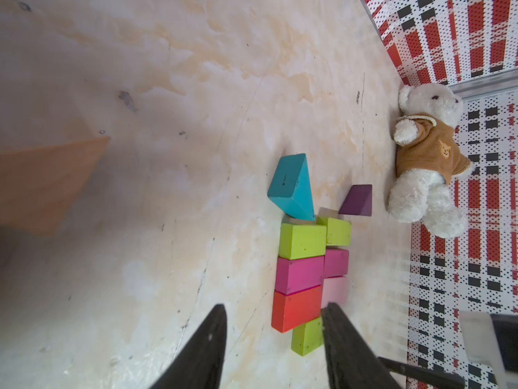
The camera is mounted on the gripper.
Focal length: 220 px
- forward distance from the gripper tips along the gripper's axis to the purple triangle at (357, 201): 192mm
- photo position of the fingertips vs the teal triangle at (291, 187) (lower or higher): lower
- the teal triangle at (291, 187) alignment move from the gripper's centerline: 14mm to the right, 10mm up
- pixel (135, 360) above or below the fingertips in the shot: below
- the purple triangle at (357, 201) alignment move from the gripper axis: 111mm to the right, 54mm down
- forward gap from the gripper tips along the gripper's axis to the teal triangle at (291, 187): 101mm
